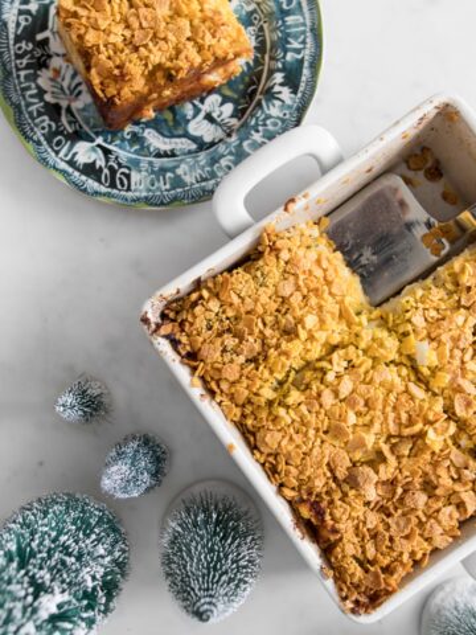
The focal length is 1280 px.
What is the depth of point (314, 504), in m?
0.772
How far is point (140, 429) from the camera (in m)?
0.870
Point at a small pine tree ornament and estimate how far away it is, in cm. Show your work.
Pixel: (212, 549)
Edges: (206, 621), (216, 482)
Size in the image = sqrt((216 - 206)^2 + (621 - 482)^2) = 139 px
Actual size: about 8.8 cm
Depth = focal length * actual size / size in the image = 1280 * 8.8 / 139 = 81.0 cm
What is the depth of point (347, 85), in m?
0.884
